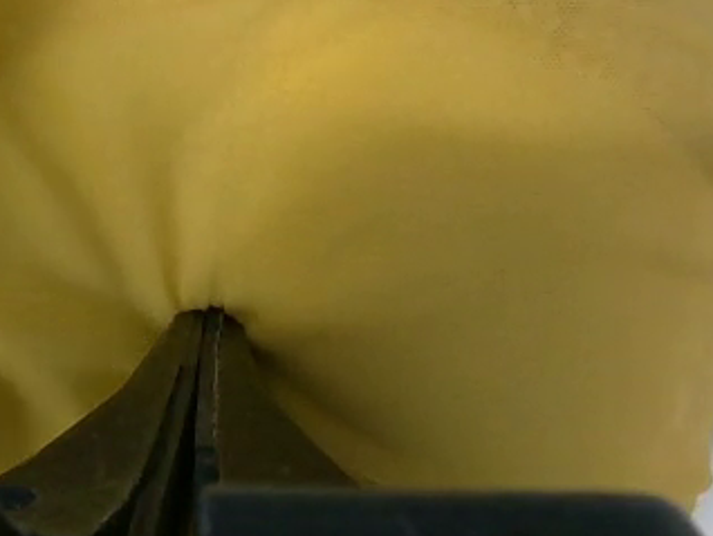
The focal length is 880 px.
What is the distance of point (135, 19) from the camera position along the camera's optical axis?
4.53 inches

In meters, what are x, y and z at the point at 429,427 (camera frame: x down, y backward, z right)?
(0.023, -0.133, 0.010)

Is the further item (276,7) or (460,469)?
(460,469)

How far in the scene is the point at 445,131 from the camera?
116mm

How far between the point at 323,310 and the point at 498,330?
2.4 cm

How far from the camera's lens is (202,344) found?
0.418 ft

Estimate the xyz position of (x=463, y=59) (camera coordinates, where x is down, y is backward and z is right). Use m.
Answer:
(-0.026, -0.113, 0.013)

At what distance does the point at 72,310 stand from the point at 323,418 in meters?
0.04

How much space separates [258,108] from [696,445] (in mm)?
81

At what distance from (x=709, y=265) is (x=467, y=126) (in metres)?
0.04

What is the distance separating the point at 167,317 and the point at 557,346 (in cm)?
5.7

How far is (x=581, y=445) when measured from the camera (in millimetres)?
132

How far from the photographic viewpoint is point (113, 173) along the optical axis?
0.12 m

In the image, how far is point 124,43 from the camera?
0.12 metres

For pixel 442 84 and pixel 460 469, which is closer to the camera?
pixel 442 84

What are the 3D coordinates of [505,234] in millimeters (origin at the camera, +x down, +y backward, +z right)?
(-5, -121, 20)

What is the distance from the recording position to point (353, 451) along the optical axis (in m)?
0.14

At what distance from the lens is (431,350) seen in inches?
5.05

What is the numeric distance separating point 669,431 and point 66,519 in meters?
0.09

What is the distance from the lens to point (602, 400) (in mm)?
130
